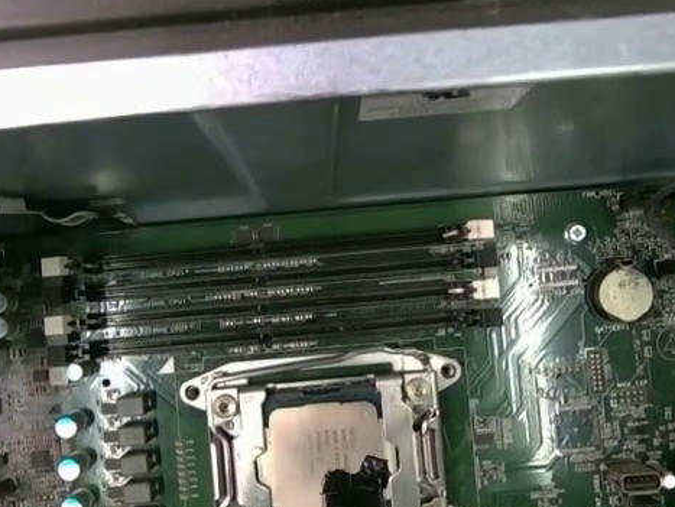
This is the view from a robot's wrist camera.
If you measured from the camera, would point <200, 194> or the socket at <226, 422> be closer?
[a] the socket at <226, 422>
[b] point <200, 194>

[b] point <200, 194>

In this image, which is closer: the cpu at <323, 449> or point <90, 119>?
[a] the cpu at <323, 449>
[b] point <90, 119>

[b] point <90, 119>

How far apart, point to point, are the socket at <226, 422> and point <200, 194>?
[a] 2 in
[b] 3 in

[b] 3 in

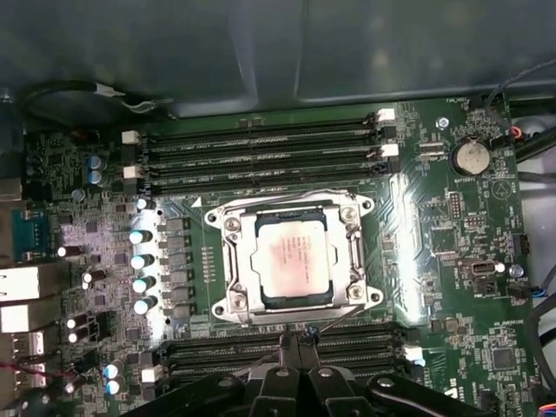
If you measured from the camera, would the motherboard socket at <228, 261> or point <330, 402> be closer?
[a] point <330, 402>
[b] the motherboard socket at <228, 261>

[a] point <330, 402>

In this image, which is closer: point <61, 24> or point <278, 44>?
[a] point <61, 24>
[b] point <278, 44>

[a] point <61, 24>

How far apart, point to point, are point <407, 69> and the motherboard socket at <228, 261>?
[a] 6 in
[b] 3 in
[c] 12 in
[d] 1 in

[a] 6 in

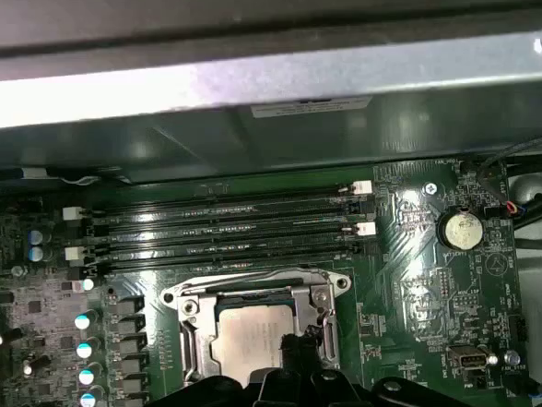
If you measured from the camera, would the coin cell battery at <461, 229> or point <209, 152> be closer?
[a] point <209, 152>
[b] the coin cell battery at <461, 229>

[a] point <209, 152>

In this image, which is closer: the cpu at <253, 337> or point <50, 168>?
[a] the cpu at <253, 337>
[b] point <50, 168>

[b] point <50, 168>

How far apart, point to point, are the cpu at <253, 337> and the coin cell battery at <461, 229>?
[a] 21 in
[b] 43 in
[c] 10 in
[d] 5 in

[d] 5 in

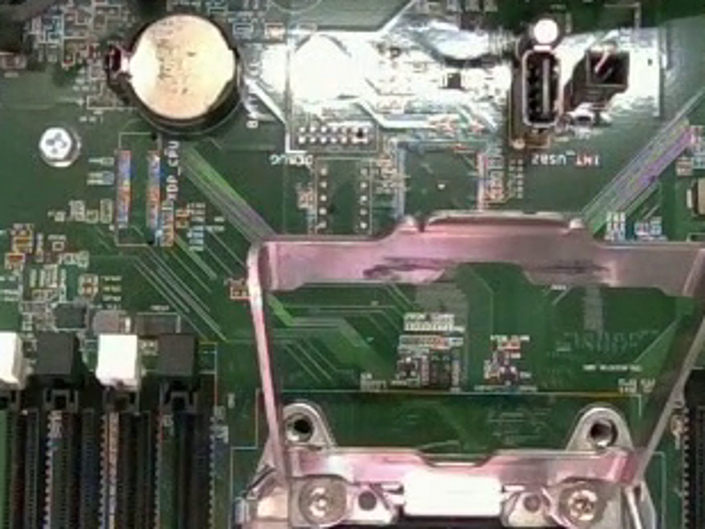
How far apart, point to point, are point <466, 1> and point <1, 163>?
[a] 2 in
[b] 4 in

[b] 4 in

